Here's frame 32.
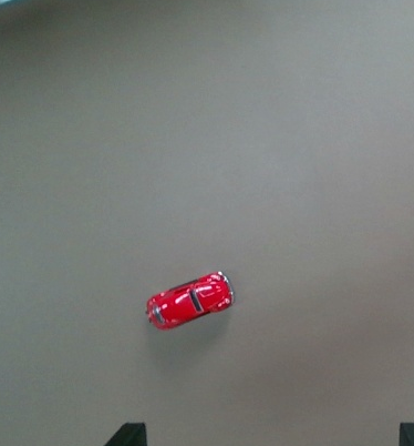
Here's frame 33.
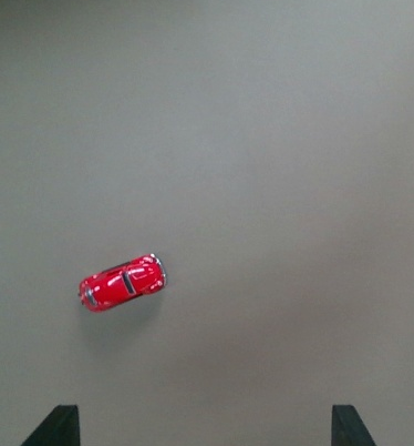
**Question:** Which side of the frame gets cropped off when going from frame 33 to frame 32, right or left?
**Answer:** right

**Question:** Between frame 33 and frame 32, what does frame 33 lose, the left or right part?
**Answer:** left

